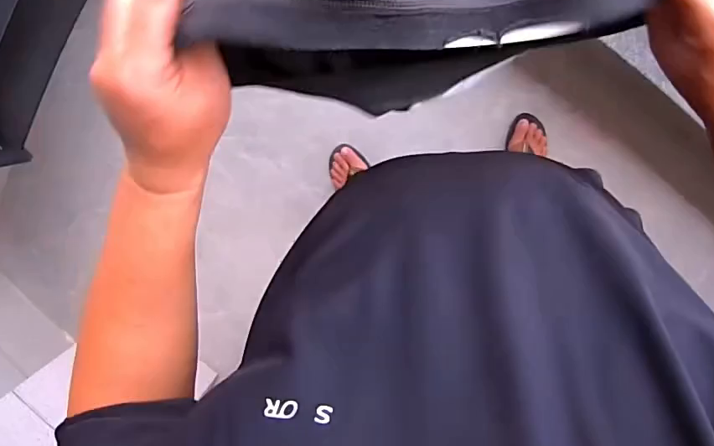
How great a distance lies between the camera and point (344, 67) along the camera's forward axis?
0.284 metres

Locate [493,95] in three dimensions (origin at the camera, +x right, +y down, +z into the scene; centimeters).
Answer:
(35.1, -33.0, 127.7)

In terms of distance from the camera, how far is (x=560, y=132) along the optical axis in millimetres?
1251

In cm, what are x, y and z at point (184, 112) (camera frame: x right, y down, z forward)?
(-9.3, -5.9, 26.4)

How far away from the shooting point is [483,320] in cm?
22.6

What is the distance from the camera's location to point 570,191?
286mm

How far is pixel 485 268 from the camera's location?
24.9 cm

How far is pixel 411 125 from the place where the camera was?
128.8 centimetres

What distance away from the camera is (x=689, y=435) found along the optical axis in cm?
15.2

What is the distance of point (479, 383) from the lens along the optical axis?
0.202m

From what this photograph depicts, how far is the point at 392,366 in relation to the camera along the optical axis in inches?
8.62

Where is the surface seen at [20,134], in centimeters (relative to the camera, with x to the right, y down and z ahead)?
(-76.0, -19.9, 97.1)
